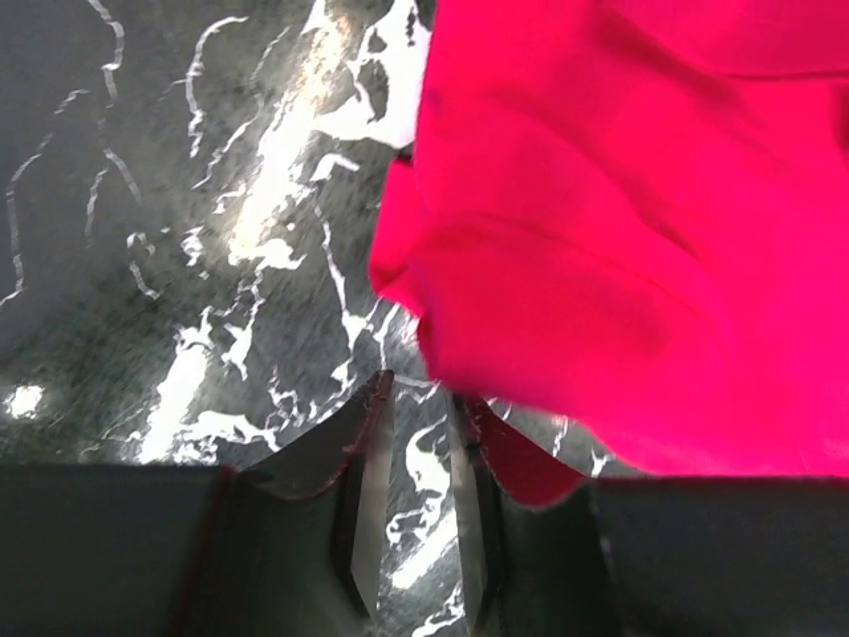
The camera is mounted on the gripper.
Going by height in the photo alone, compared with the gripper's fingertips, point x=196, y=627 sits lower.
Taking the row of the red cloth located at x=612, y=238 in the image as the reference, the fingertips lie below it.
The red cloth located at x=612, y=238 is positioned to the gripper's right.
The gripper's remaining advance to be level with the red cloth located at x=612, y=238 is 2.8 cm.
